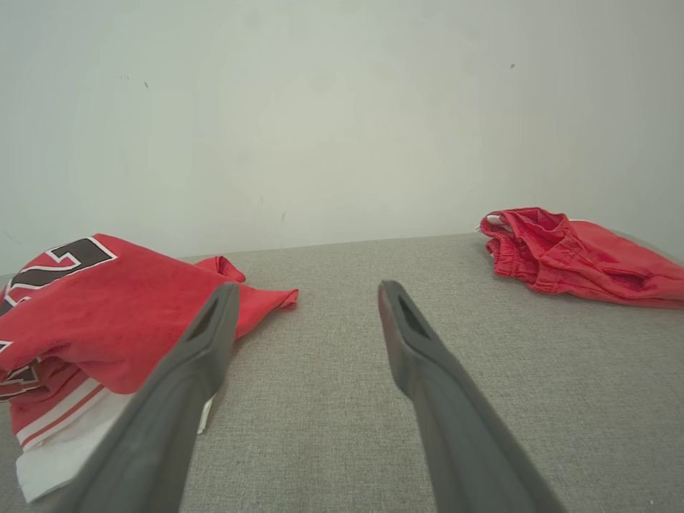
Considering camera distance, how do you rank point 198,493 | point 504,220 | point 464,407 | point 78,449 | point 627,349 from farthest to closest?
point 504,220 → point 627,349 → point 78,449 → point 198,493 → point 464,407

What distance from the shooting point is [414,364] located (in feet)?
0.274

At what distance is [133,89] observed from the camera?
56.6 cm

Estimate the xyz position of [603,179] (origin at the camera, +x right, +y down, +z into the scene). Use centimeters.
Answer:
(43.8, -12.8, 60.8)

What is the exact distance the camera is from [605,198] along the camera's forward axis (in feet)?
2.031

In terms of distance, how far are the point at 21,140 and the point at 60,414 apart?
0.618 meters

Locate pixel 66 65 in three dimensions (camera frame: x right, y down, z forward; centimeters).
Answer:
(-45.0, -31.5, 55.2)

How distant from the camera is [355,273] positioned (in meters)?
0.391

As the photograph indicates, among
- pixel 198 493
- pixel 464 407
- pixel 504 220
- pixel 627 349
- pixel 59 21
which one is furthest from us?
pixel 59 21

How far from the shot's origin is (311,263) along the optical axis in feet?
1.406

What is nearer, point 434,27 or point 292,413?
point 292,413

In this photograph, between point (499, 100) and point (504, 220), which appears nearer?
point (504, 220)

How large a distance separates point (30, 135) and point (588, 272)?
0.849 metres

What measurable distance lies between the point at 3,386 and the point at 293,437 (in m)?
0.191

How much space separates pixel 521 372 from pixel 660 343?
0.116 m

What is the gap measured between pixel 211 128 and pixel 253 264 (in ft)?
0.942

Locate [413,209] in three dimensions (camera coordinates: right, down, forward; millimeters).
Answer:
(127, -82, 634)

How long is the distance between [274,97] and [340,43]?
0.126m

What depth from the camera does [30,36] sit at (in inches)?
21.11

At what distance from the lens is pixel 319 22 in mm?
533

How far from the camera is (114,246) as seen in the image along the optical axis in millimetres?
248

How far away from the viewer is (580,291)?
1.005 ft
